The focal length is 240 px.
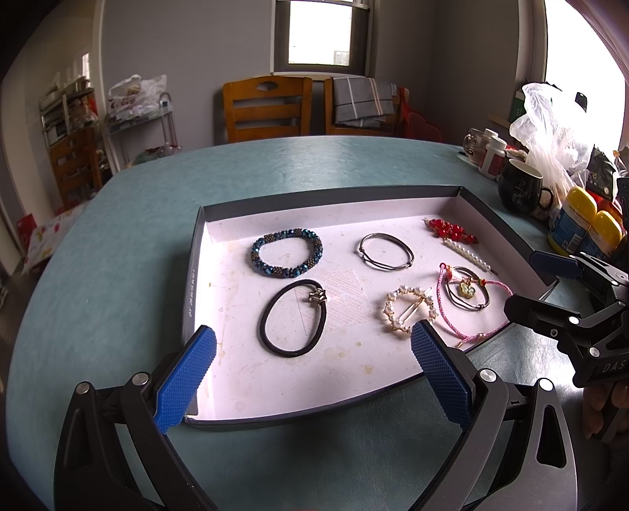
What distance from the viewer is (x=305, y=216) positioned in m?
0.225

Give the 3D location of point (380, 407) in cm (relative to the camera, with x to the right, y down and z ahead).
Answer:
(3.8, 8.6, 11.9)

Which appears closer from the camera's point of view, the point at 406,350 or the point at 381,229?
the point at 406,350

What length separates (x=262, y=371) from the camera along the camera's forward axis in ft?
0.433

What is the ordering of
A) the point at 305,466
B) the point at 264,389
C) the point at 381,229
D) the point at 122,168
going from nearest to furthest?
the point at 305,466, the point at 264,389, the point at 381,229, the point at 122,168

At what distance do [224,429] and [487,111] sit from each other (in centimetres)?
129.1

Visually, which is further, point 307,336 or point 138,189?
point 138,189

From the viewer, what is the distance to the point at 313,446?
10.2 cm

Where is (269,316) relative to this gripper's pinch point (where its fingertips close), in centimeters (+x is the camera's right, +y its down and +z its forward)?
(-3.1, 0.4, 3.0)

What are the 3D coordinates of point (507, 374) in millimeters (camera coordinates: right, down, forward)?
(146, 86, 124)

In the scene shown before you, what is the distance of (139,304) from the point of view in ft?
0.531

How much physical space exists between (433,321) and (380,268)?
64mm

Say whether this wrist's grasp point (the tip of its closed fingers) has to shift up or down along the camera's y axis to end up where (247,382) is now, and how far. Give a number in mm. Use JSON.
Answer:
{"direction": "down", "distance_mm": 38}

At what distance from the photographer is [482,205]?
0.743 ft

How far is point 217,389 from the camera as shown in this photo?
121mm

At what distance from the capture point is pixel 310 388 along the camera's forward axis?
12.6 cm

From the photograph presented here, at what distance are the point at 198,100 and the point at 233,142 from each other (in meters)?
0.304

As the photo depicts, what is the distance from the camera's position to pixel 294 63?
3.167 ft

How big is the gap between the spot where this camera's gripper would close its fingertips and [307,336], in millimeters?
25

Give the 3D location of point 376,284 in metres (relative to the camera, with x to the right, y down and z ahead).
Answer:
(0.048, 0.019, 0.185)

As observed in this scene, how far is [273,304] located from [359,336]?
2.48 inches

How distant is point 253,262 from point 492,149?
522 millimetres

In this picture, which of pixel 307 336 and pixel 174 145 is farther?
pixel 174 145

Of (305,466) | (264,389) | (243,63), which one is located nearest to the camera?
(305,466)

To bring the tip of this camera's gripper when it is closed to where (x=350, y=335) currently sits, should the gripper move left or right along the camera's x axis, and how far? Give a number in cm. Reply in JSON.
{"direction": "right", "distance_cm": 2.4}

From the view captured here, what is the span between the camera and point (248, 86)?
88.5 centimetres

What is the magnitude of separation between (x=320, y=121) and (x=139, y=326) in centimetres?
116.6
